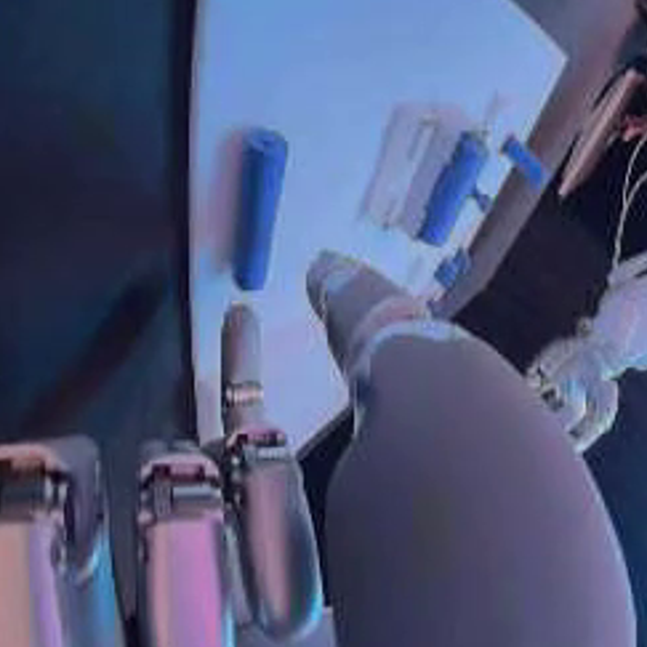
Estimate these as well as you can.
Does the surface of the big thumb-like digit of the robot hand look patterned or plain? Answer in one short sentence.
It looks plain and smooth, with no pattern on its broad grey surface.
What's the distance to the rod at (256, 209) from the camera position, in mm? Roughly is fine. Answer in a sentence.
From the lens, the rod at (256, 209) is about 119 millimetres away.
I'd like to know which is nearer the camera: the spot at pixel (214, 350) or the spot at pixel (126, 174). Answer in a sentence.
Between the spot at pixel (214, 350) and the spot at pixel (126, 174), the one closer to the camera is the spot at pixel (126, 174).
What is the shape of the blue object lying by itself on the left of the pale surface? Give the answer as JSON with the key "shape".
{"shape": "cylinder"}
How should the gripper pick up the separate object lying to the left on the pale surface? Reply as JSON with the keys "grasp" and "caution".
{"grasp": "pinch it across its narrow width, near the middle", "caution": "close the fingers gently so it doesn't roll or slip away"}
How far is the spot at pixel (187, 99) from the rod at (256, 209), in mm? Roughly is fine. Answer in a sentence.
In the real scene, the spot at pixel (187, 99) and the rod at (256, 209) are separated by 36 millimetres, point to point.
